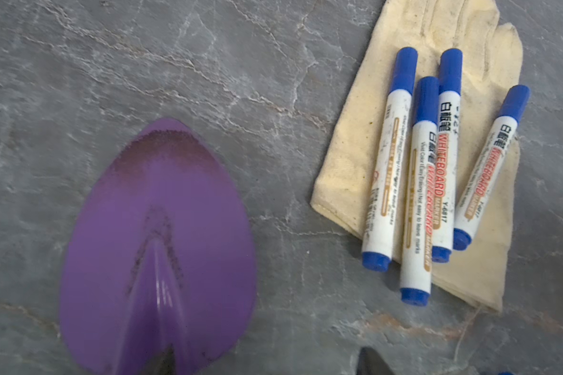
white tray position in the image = No white tray in view
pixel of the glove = (432, 5)
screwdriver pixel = Not visible
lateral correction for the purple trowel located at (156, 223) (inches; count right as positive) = -1.4
